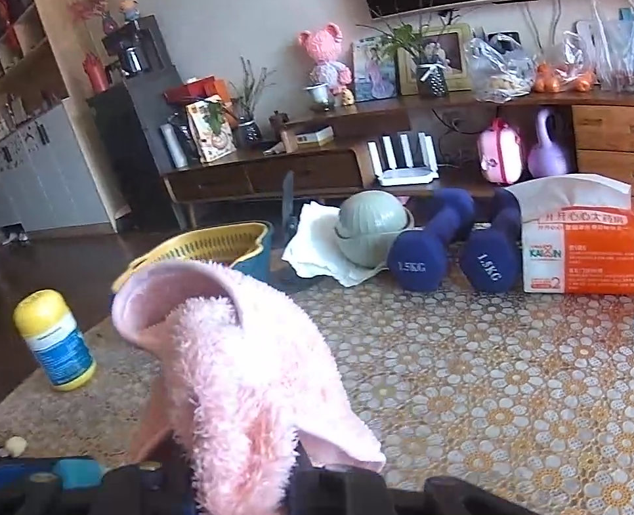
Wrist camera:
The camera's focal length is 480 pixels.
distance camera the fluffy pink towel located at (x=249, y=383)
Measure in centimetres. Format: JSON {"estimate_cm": 11.4}
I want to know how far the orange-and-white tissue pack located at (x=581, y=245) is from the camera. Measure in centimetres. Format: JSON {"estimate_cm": 40.4}
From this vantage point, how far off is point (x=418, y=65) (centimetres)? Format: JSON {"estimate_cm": 174.5}
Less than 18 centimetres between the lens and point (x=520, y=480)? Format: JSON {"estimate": false}
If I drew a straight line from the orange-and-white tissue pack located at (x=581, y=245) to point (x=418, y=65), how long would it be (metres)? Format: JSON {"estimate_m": 1.528}
